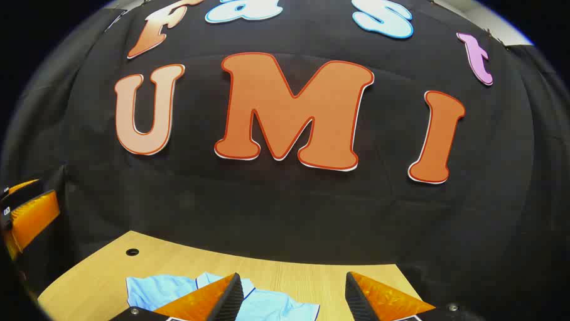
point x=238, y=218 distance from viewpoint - 543mm.
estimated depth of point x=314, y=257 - 562mm.
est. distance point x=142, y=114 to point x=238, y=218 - 463mm.
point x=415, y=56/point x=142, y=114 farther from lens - Point x=142, y=114.
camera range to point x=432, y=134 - 426mm.
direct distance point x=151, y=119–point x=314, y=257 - 686mm.
